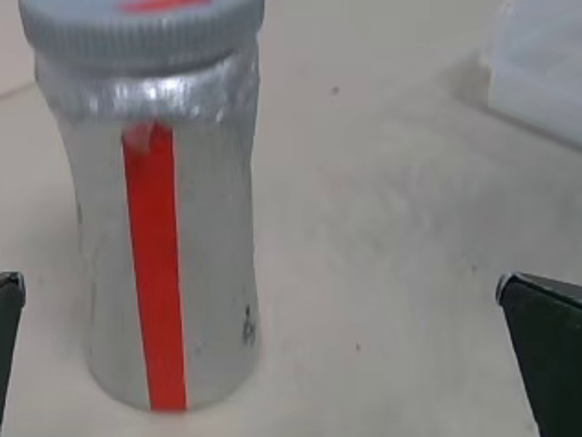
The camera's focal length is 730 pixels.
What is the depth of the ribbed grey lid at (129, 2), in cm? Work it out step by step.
Physical size ≈ 4.7 cm
Edge pixels: (19, 2), (263, 2)
Size in the image = 263 − 19 = 244 px
Distance from the camera = focal length × physical size ÷ size in the image = 730 × 4.7 ÷ 244 = 14.1 cm
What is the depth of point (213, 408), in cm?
19.3
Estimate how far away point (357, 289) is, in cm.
22.5
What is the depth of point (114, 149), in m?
0.15
